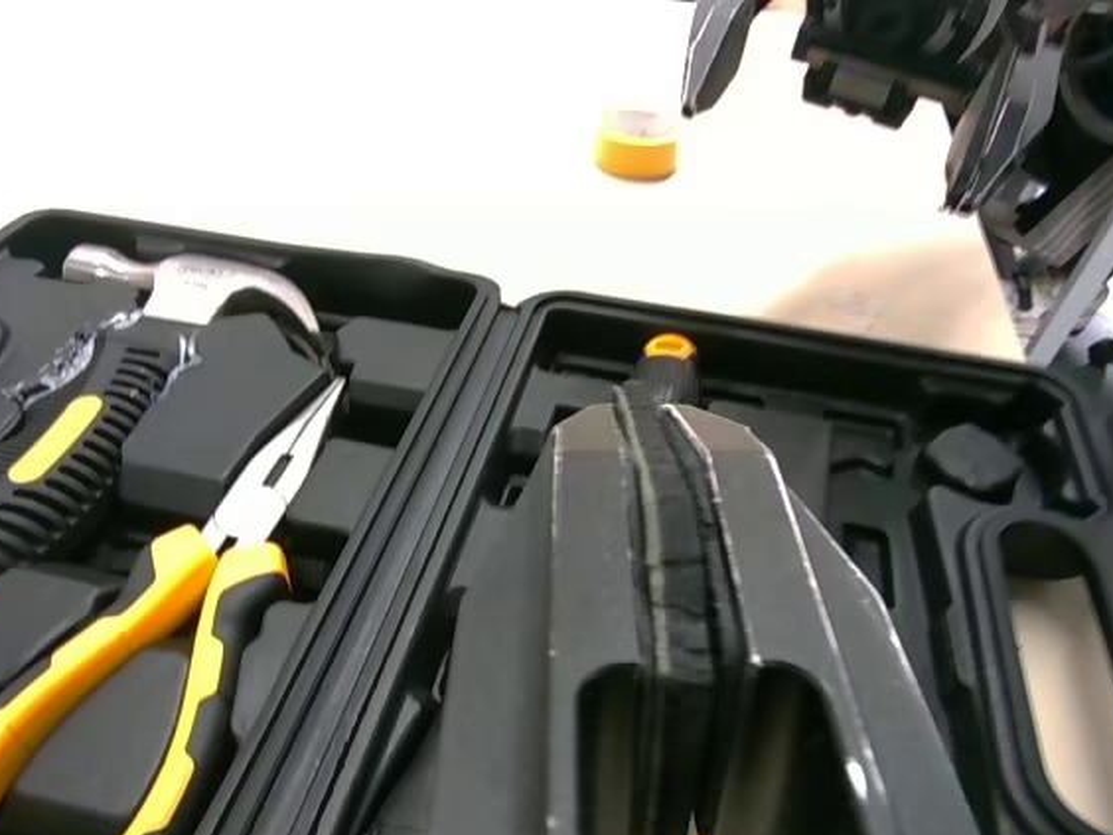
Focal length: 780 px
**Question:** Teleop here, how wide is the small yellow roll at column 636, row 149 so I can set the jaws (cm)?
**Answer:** 4.7 cm.

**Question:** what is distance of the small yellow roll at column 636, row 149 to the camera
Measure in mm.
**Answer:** 432 mm.

